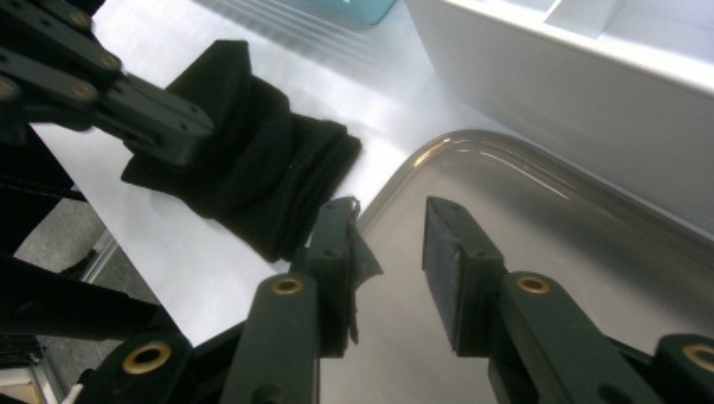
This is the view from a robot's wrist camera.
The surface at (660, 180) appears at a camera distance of 10.9 cm.
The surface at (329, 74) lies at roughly 21.0 cm from the camera.
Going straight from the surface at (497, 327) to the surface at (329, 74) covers 17.5 cm.
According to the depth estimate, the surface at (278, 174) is 19.2 cm from the camera.
